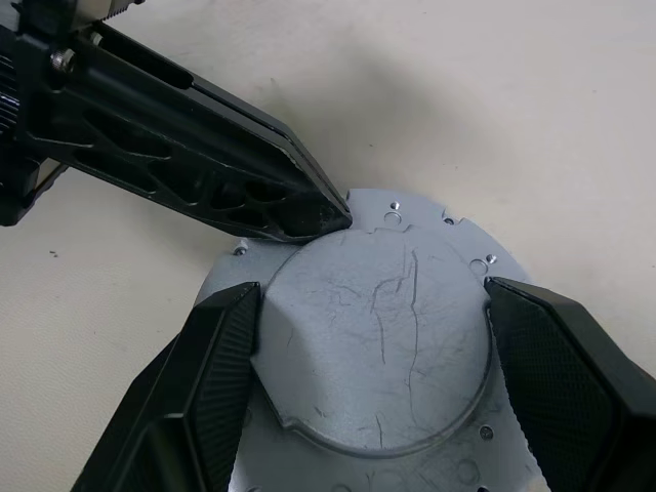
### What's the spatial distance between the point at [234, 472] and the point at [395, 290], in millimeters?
52 mm

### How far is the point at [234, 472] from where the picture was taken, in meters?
0.082 m

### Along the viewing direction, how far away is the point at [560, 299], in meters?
0.077 m

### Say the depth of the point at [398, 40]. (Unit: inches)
7.6 in

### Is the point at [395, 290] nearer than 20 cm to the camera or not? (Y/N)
Y

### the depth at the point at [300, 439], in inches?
3.3 in

